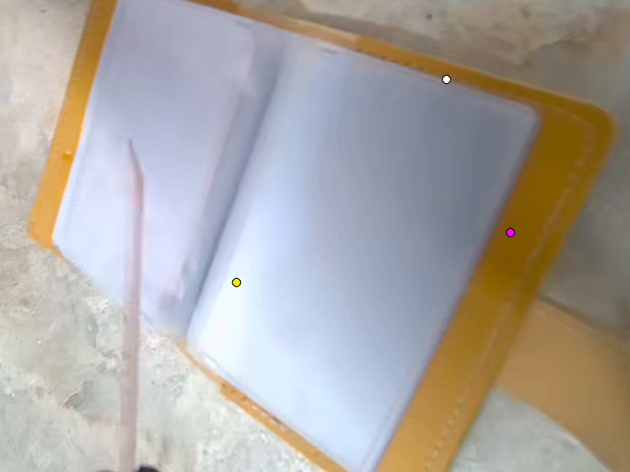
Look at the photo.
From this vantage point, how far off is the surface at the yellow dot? The depth is 7.2 inches.
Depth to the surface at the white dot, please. The depth is 6.2 inches.
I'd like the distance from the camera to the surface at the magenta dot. Estimated at 6.1 inches.
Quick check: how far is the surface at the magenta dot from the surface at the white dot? 1.4 inches
